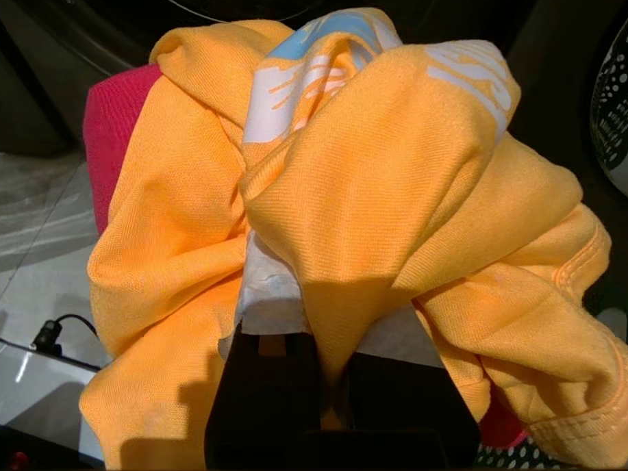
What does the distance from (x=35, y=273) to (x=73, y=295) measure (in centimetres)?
9.9

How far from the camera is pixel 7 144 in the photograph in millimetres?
925

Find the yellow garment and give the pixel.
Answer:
(357, 192)

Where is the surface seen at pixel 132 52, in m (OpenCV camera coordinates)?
(-0.273, -0.276, 0.640)

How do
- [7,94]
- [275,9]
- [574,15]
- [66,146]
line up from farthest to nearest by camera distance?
1. [66,146]
2. [7,94]
3. [275,9]
4. [574,15]

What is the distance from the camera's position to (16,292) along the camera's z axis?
2.685 ft

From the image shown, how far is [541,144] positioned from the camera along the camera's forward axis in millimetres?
589

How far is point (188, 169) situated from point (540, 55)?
499mm

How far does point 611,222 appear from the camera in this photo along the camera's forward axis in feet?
2.173

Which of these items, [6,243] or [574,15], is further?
[6,243]

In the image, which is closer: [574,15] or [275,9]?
[574,15]

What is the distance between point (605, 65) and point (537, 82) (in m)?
0.068

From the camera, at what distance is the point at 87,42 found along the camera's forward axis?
24.54 inches

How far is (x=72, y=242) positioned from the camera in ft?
2.867

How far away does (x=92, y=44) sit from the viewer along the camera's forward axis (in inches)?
24.68

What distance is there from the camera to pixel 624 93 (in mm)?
477

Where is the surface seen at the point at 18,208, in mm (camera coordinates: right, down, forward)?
(-640, -59, 899)

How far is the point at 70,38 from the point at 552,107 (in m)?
0.650
